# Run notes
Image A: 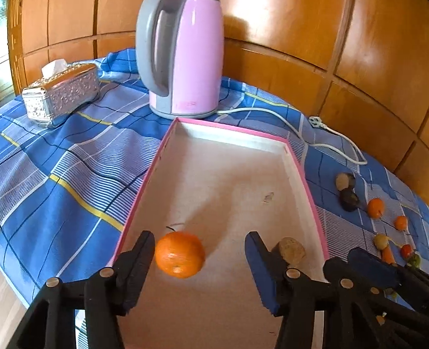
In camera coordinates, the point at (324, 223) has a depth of 232 mm.
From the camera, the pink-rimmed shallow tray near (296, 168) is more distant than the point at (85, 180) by 55 mm.
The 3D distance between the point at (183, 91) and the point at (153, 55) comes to 92 mm.
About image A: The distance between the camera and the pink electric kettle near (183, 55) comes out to 265 mm.
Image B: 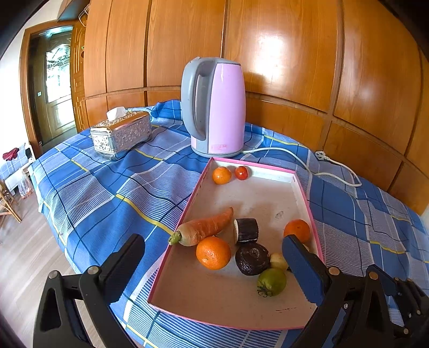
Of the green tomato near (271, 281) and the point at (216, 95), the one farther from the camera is the point at (216, 95).
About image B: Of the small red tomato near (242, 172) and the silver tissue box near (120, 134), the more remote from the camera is the silver tissue box.
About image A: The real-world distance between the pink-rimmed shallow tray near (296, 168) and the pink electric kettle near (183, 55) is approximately 243 mm.
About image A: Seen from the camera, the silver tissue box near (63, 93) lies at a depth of 276 mm.
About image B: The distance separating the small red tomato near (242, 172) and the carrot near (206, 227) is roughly 163 mm.
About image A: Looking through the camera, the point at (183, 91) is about 308 mm away.
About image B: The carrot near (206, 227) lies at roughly 193 mm from the camera.
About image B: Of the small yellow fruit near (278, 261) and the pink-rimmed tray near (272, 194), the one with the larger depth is the pink-rimmed tray.
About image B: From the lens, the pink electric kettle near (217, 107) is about 328 mm away.
